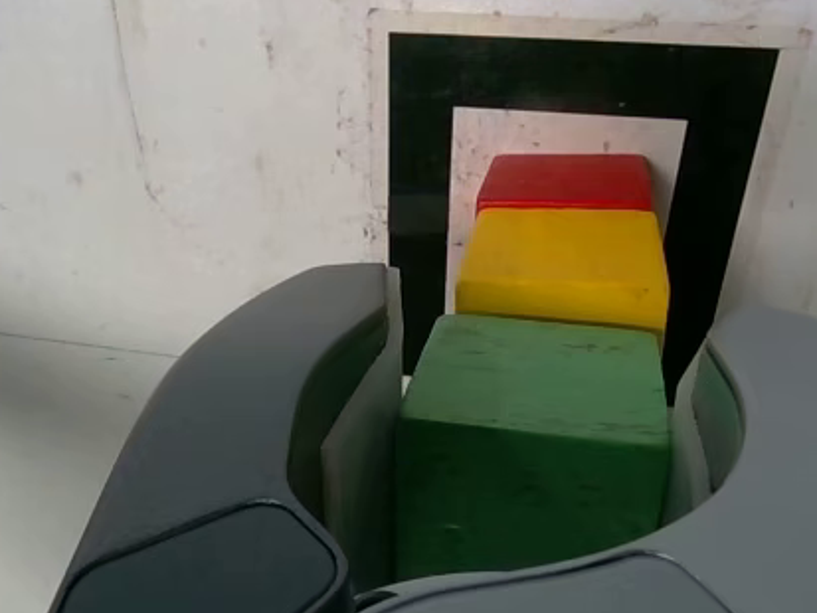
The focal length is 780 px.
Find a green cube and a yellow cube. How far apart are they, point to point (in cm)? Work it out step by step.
Green cube: at (533, 424), depth ≈ 11.1 cm
Yellow cube: at (576, 265), depth ≈ 15.2 cm
Offset in the image plane ≈ 3.3 cm
Depth offset = 15.2 - 11.1 = 4.1 cm
Distance = sqrt(offset in the image plane^2 + depth offset^2) = sqrt(3.3^2 + 4.1^2) = 5.3 cm
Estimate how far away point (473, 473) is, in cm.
11.3
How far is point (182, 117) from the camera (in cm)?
22.9
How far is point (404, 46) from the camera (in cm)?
20.5
